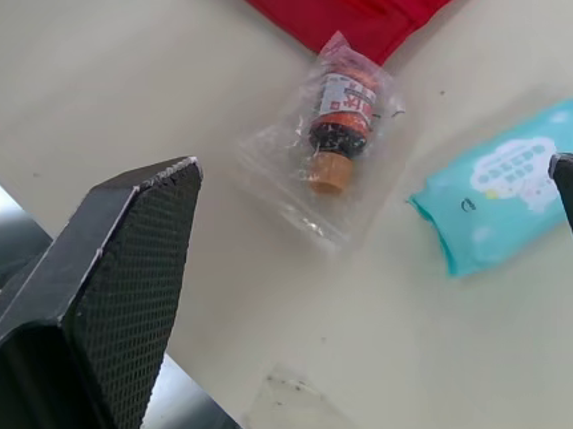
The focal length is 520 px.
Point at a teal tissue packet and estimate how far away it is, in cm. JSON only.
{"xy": [493, 199], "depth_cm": 21.1}
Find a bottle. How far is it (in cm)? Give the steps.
Position in the image: (339, 133)
Opposite edges: (313, 122), (368, 136)
Apparent span = √((368 − 313)² + (136 − 122)²) = 57 px
Physical span ≈ 2.7 cm
Distance from the camera = focal length × physical span ÷ apparent span = 520 × 2.7 ÷ 57 = 24.6 cm
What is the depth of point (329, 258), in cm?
23.0
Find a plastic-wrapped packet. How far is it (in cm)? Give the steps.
Position in the image: (313, 165)
Opposite edges: (279, 212), (392, 79)
Apparent span = √((392 − 279)² + (212 − 79)²) = 175 px
Physical span ≈ 8.9 cm
Distance from the camera = focal length × physical span ÷ apparent span = 520 × 8.9 ÷ 175 = 26.4 cm
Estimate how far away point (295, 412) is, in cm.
20.6
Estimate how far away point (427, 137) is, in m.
0.25
